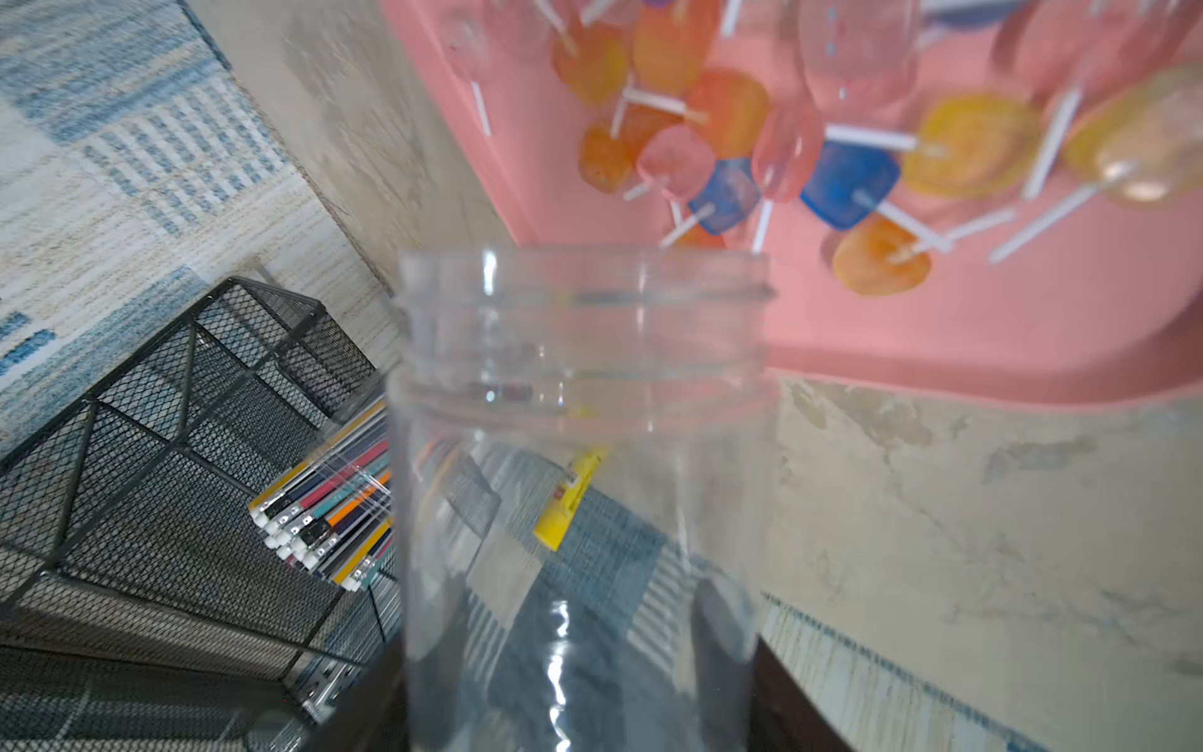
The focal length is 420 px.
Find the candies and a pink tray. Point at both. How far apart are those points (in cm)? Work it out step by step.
Candies: pixel (839, 183), depth ≈ 11.7 cm
Pink tray: pixel (912, 339), depth ≈ 13.9 cm
Gap in the image plane ≈ 5.4 cm
Depth gap = 13.9 − 11.7 = 2.2 cm
Straight-line distance = √(gap in the image plane² + depth gap²) = √(5.4² + 2.2²) = 5.8 cm
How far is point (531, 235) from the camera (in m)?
0.211
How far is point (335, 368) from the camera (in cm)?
29.1
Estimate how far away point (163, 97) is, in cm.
28.9
